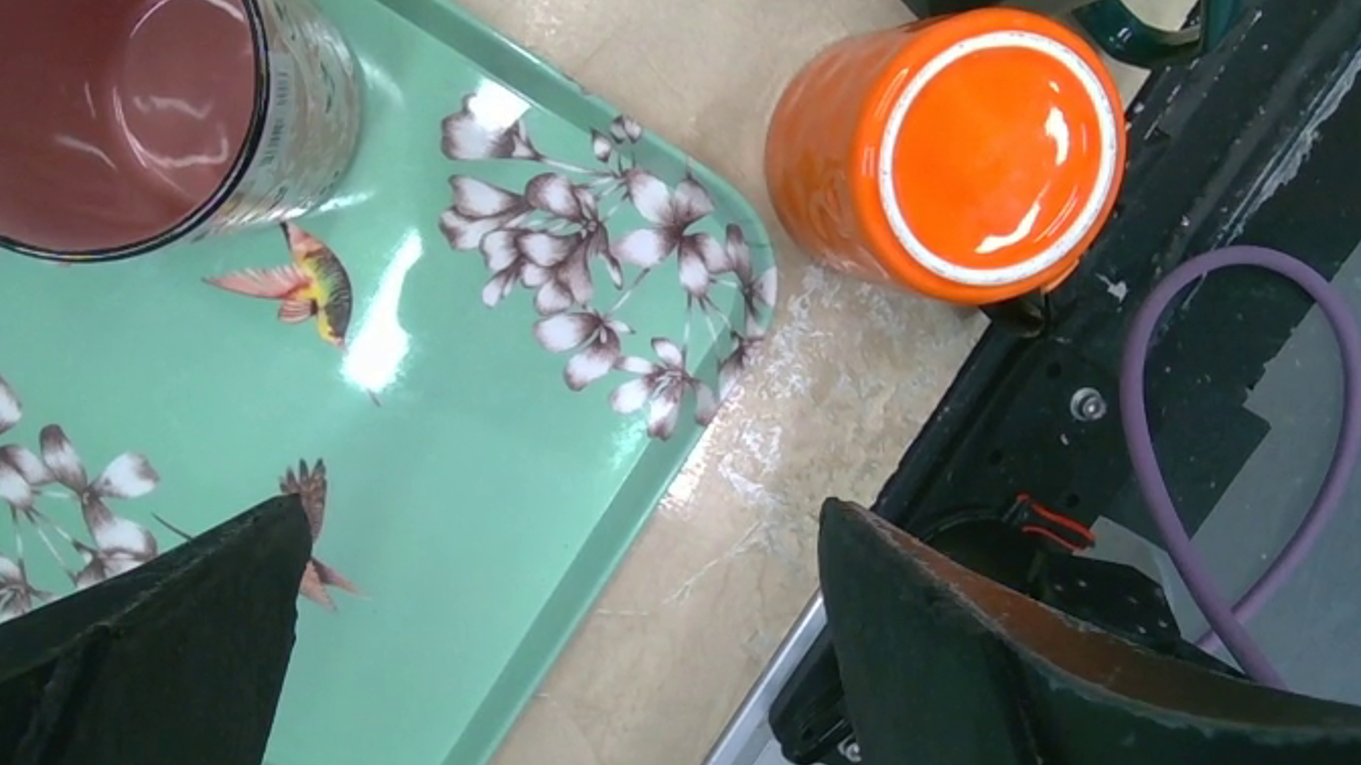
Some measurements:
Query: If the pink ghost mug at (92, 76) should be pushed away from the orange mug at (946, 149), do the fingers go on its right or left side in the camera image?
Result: right
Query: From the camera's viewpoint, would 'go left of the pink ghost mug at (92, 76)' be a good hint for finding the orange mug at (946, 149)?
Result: no
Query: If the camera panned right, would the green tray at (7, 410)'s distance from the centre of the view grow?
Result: yes
